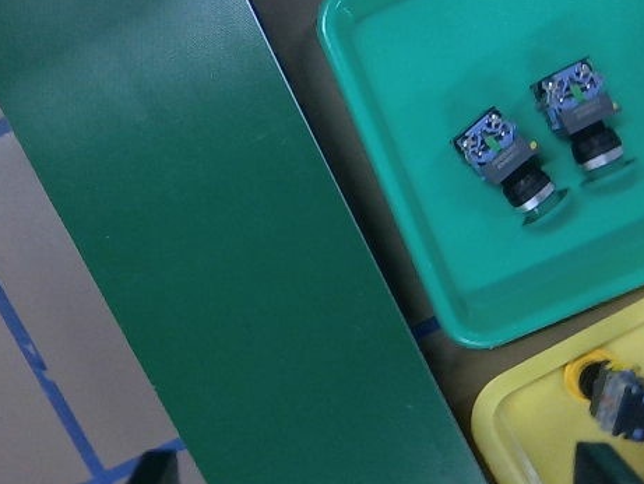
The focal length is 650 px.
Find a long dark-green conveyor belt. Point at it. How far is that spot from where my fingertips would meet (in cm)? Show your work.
Where the fingertips would meet: pixel (371, 460), depth ≈ 16.0 cm
Long dark-green conveyor belt: pixel (99, 6), depth ≈ 35.7 cm
Forward = object depth - fingertip depth = 35.7 - 16.0 = 19.7 cm
Right of the fingertips ≈ -13.5 cm
Down from the fingertips ≈ -17.9 cm
Straight-line distance = √(forward² + right² + down²) = √(19.7² + (-13.5)² + (-17.9)²) = 29.8 cm
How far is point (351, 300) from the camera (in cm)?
37.6
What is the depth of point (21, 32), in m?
0.357
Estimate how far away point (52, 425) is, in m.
0.455
